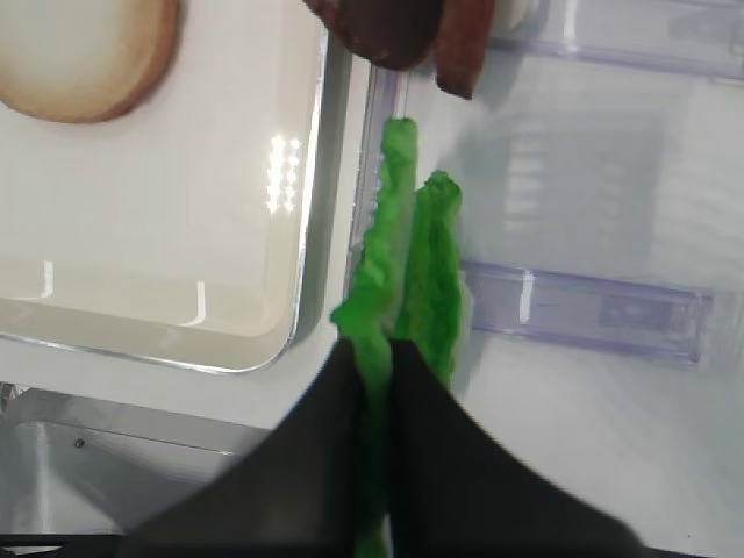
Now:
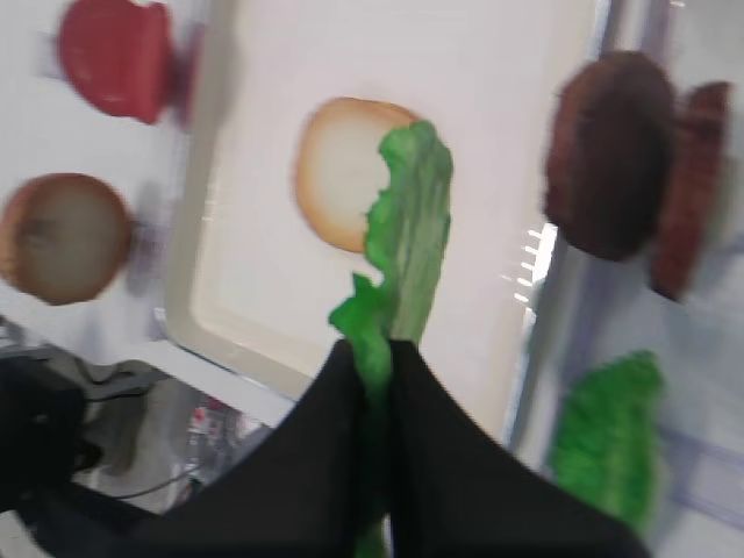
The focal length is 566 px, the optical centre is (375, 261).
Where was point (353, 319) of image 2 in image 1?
moved
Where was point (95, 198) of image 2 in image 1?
out of view
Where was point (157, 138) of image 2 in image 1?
out of view
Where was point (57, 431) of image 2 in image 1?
out of view
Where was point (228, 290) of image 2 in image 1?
out of view
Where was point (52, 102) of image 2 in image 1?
out of view
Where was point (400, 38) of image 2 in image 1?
out of view
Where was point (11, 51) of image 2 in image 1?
out of view
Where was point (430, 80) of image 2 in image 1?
out of view
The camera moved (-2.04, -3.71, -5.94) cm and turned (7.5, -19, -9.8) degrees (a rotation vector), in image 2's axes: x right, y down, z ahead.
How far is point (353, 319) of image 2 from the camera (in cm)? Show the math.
Match in image 1: it moved, so can't triangulate
Estimated depth ≈ 11.3 cm
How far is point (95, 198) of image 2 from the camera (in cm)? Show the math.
Match in image 1: out of view, so can't triangulate
Estimated depth ≈ 40.4 cm
